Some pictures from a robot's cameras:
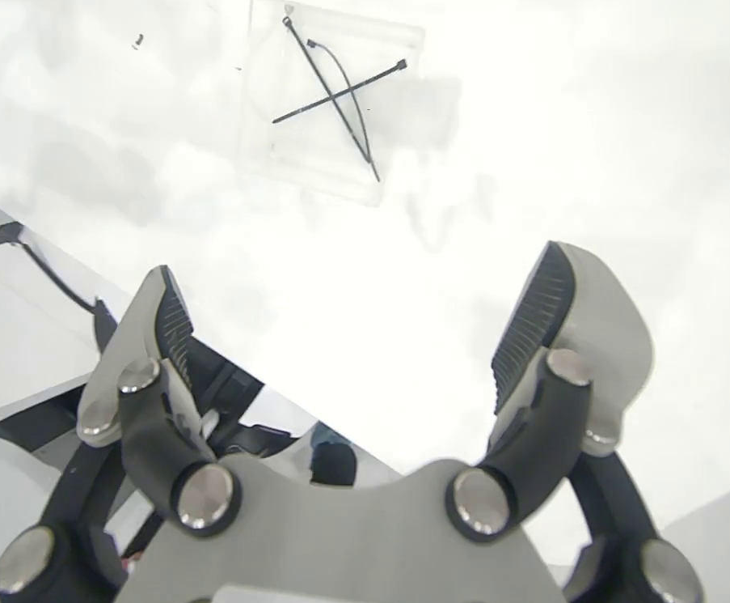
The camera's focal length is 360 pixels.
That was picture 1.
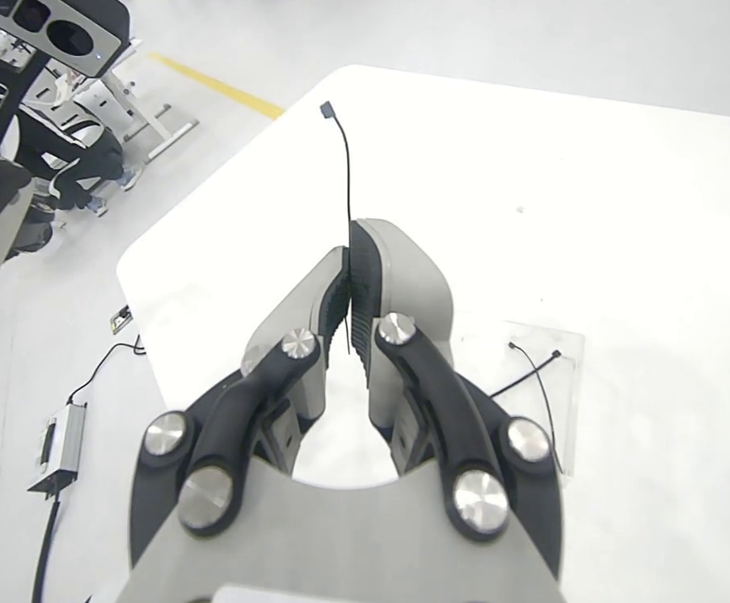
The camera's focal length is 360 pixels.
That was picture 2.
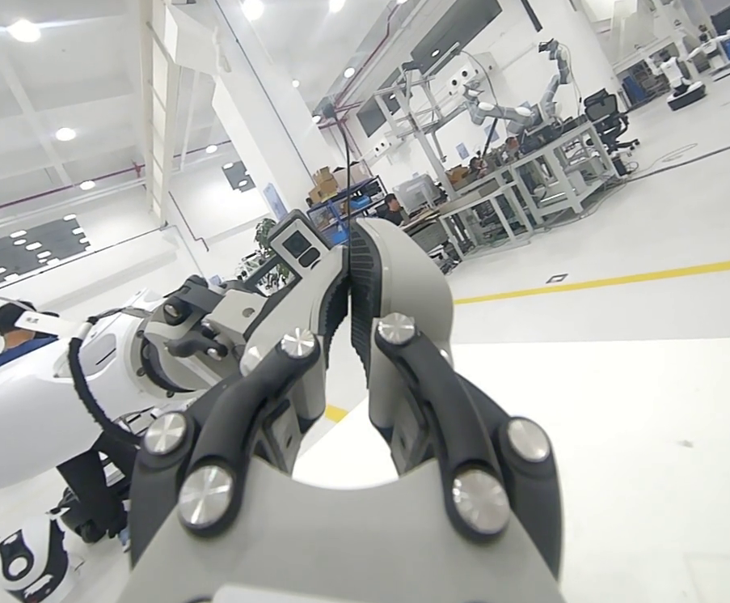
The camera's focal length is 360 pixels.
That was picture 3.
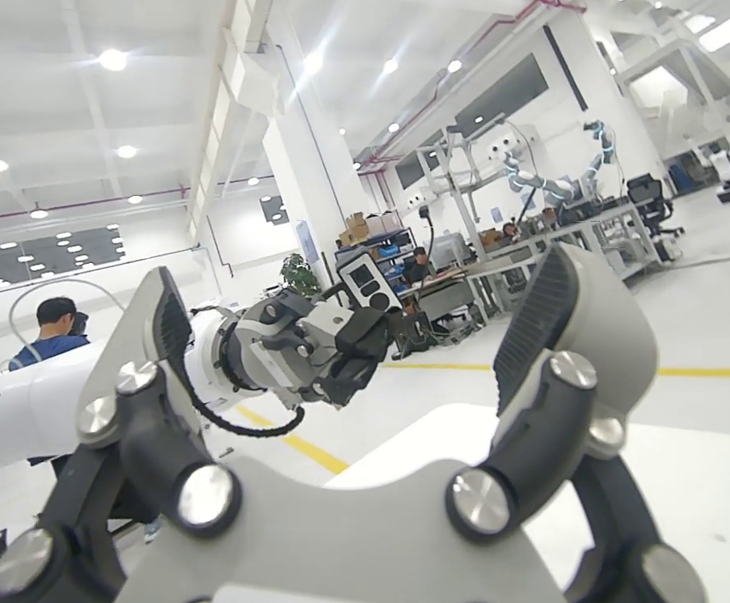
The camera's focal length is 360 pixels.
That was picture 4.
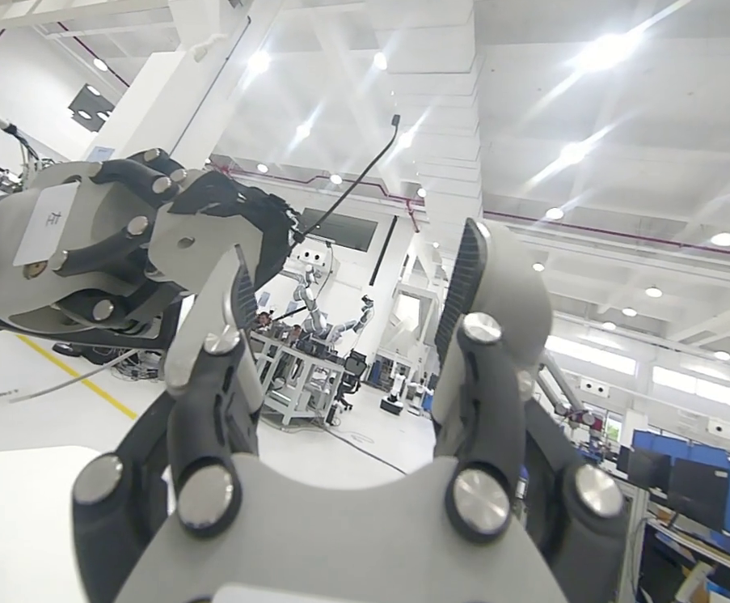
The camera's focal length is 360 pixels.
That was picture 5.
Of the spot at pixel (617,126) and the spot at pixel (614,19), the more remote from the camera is the spot at pixel (617,126).
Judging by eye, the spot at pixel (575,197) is 552 centimetres from the camera.
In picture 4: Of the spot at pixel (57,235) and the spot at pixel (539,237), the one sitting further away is the spot at pixel (57,235).
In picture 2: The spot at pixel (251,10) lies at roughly 329 centimetres from the camera.
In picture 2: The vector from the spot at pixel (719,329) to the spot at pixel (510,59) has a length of 174 centimetres.
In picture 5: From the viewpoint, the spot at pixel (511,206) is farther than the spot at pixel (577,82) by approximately 216 centimetres.
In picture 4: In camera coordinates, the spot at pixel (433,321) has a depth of 443 centimetres.
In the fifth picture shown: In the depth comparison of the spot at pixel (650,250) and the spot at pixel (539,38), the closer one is the spot at pixel (539,38).
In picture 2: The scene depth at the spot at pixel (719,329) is 27 centimetres.
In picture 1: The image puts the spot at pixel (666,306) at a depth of 23 centimetres.
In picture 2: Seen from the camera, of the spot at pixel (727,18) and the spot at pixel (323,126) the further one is the spot at pixel (727,18).
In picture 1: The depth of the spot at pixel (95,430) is 8 centimetres.
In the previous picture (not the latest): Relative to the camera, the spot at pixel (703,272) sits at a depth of 336 centimetres.
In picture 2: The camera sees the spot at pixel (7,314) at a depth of 209 centimetres.
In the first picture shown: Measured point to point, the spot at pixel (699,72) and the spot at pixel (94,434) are 28 centimetres apart.
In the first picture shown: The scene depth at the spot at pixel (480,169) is 21 centimetres.
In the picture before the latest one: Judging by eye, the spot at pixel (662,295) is 318 centimetres from the camera.
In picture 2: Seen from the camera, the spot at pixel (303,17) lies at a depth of 268 centimetres.
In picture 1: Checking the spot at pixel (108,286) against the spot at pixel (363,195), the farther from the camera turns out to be the spot at pixel (108,286).
